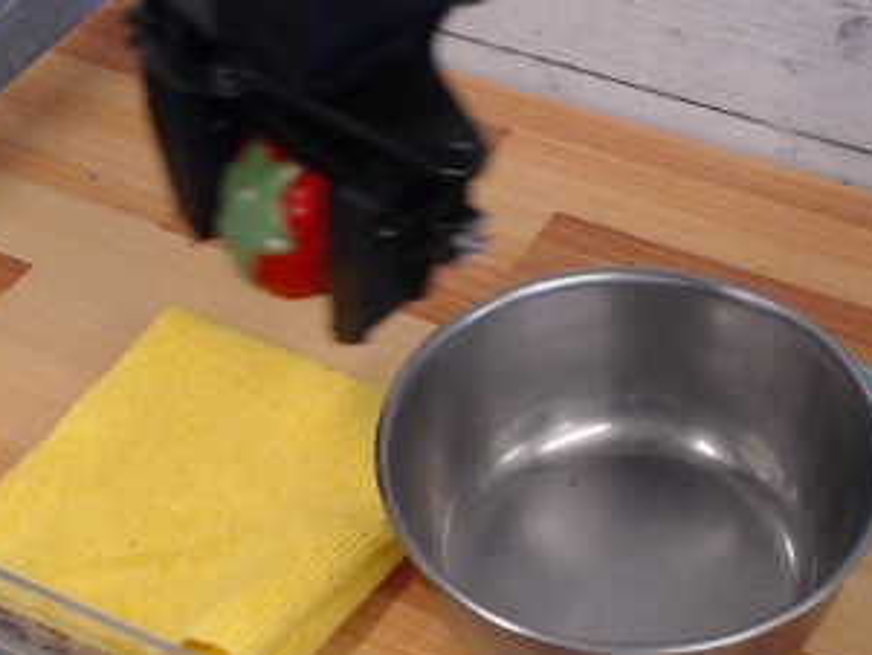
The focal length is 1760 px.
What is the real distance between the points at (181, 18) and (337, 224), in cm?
6.0
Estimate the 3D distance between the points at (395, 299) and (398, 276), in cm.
0.7
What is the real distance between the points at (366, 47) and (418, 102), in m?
0.019
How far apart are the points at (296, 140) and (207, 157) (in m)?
0.034
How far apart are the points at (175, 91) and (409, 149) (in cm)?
6.5
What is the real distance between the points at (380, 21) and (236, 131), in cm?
6.0
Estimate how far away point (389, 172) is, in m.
0.357
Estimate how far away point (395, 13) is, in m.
0.361
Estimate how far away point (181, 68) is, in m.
0.380
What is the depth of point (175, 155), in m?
0.396
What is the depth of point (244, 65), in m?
0.355
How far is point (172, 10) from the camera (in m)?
0.382
